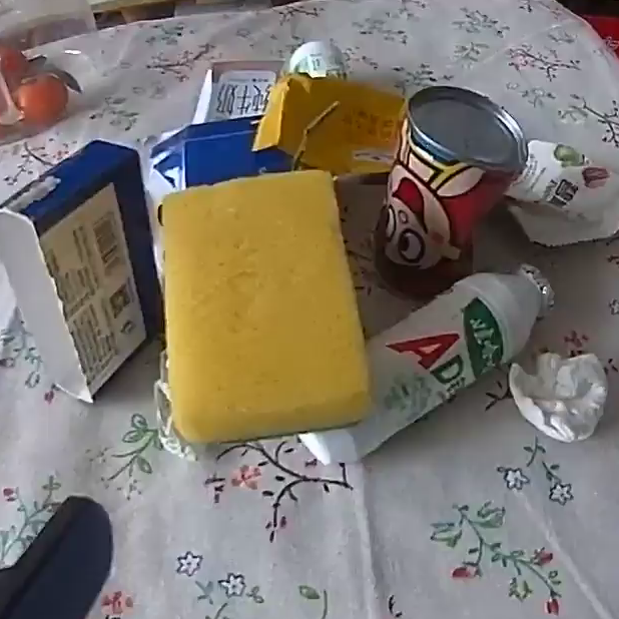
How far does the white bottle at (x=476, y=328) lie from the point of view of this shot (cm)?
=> Approximately 22.5 cm
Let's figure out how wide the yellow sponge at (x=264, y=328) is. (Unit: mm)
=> Approximately 58 mm
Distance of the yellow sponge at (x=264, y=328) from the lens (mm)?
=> Approximately 179 mm
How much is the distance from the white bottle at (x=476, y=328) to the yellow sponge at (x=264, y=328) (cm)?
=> Approximately 8.4 cm
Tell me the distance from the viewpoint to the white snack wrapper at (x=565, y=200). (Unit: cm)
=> Approximately 30.4 cm
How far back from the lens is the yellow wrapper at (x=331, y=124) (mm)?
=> Approximately 289 mm
